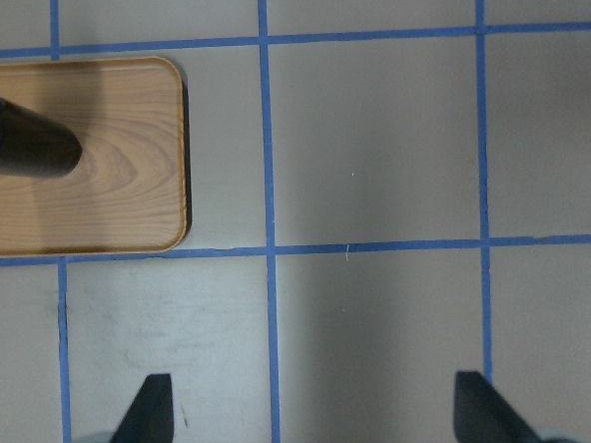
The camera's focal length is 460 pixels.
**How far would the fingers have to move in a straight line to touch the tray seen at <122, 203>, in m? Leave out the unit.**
0.419

